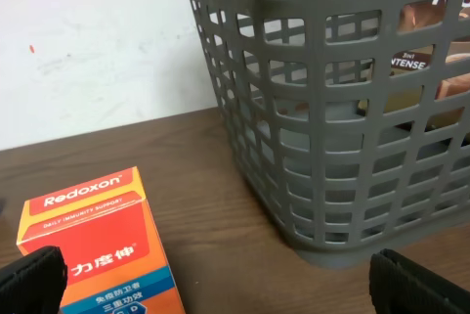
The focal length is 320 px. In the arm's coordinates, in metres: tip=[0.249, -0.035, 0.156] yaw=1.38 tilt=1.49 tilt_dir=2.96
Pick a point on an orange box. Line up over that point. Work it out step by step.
Orange box: at (91, 219)
Spot straight below the gripper: below the picture
Error right in the picture ≈ -0.071 m
Error up in the picture ≈ 0.061 m
Picture right, in the arm's axes = (cos(yaw), sin(yaw)) = (cos(1.38), sin(1.38)) = (0.190, 0.982)
Picture up, in the arm's axes = (-sin(yaw), cos(yaw)) = (-0.982, 0.190)
Move = error right * picture right + error up * picture up = -0.071 * (0.190, 0.982) + 0.061 * (-0.982, 0.190) = (-0.073, -0.058) m
Goal = tip + move = (0.249, -0.035) + (-0.073, -0.058) = (0.176, -0.093) m
Distance to move = sqrt((-0.073)^2 + (-0.058)^2) = 0.093 m
Lined up before moving (within 0.02 m)? 0.093 >= 0.02, so no
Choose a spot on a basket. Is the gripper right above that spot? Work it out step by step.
Basket: at (368, 172)
Spot straight below the gripper: below the picture
Error right in the picture ≈ 0.091 m
Error up in the picture ≈ 0.103 m
Picture right, in the arm's axes = (cos(yaw), sin(yaw)) = (cos(1.38), sin(1.38)) = (0.190, 0.982)
Picture up, in the arm's axes = (-sin(yaw), cos(yaw)) = (-0.982, 0.190)
Move = error right * picture right + error up * picture up = 0.091 * (0.190, 0.982) + 0.103 * (-0.982, 0.190) = (-0.084, 0.109) m
Goal = tip + move = (0.249, -0.035) + (-0.084, 0.109) = (0.165, 0.074) m
Distance to move = sqrt((-0.084)^2 + 0.109^2) = 0.138 m
Lined up (within 0.02 m)? 0.138 >= 0.02, so no
